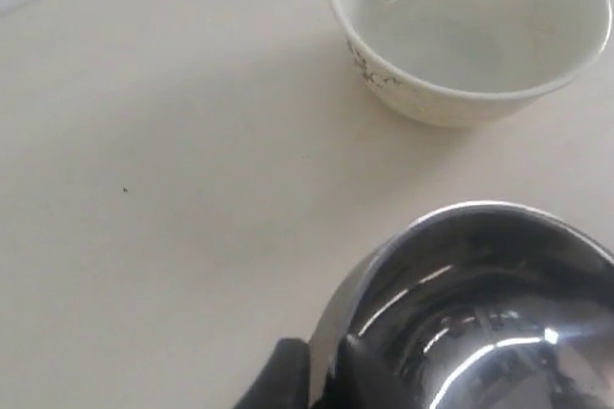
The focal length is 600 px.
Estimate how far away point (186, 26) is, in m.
0.314
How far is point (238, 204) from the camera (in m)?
0.268
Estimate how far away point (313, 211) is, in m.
0.268
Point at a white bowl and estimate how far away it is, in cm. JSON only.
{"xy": [450, 54], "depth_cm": 30.7}
